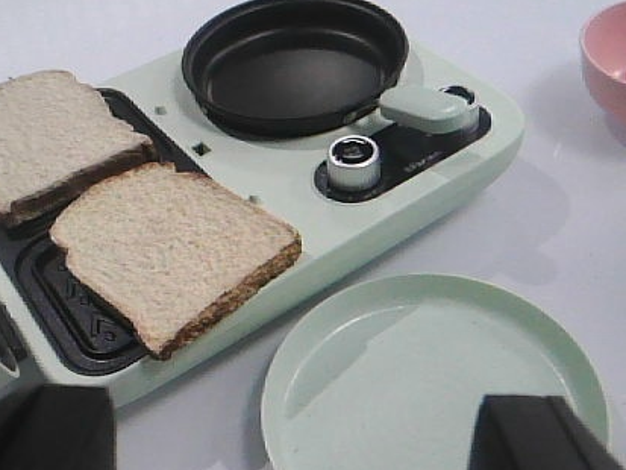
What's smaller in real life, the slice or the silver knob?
silver knob
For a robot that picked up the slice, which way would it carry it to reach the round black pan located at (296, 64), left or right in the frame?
right
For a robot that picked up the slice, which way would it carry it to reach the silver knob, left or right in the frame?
right
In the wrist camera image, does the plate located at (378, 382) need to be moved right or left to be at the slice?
left
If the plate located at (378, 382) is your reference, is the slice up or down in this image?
up
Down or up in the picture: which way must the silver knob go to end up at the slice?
down
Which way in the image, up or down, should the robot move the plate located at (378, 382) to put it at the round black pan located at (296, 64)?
up
